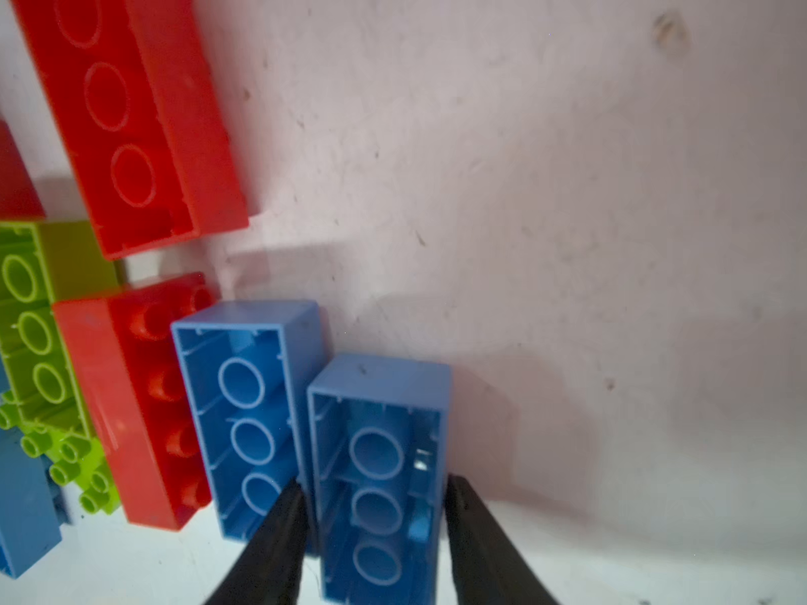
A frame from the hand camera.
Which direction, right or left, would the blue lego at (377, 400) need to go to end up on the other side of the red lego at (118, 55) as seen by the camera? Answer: left
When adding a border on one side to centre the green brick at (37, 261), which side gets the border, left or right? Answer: left
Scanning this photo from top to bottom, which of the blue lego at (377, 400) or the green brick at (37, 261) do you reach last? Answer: the blue lego
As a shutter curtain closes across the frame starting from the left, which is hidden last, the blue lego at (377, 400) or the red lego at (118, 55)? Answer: the blue lego
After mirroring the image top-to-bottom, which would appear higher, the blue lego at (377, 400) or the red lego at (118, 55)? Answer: the blue lego
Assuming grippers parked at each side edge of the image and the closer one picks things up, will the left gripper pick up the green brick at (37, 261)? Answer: yes
